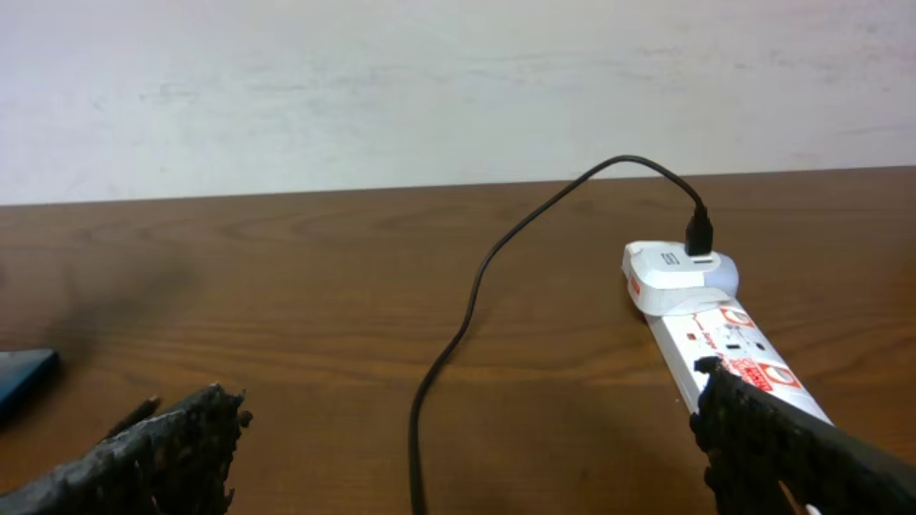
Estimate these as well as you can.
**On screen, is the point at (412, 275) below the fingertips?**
no

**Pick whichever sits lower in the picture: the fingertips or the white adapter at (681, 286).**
the fingertips

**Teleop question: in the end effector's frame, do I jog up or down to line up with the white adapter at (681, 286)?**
down

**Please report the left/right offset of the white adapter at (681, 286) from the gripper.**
16 centimeters to the right

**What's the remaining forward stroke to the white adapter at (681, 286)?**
21 centimeters

